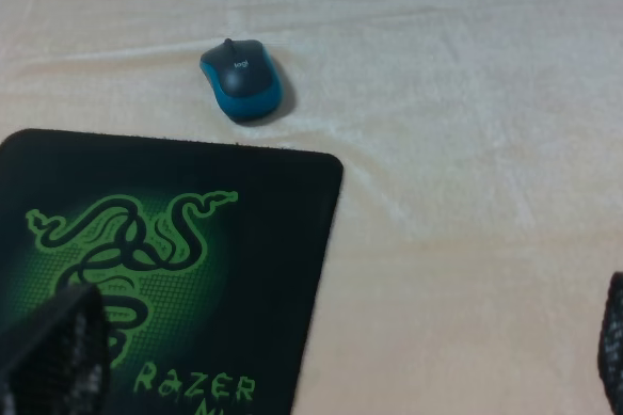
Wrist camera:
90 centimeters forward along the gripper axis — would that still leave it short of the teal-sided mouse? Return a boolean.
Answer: False
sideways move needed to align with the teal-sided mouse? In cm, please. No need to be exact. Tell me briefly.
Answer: Looks like 7 centimeters to the left.
